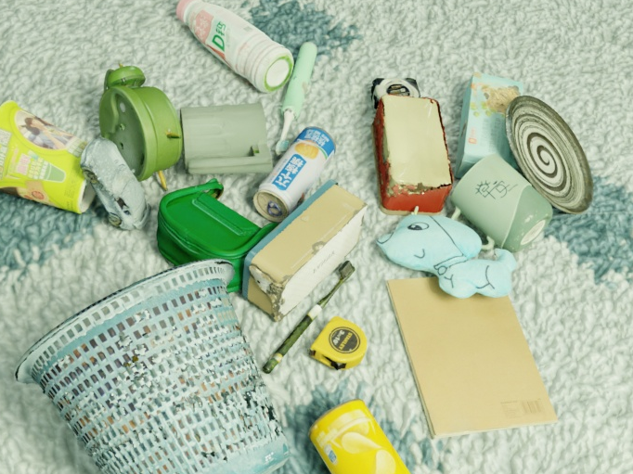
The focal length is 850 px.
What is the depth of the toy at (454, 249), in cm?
103.5
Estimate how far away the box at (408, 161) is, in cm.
111.4
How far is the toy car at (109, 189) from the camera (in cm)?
99.2
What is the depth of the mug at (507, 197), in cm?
107.4
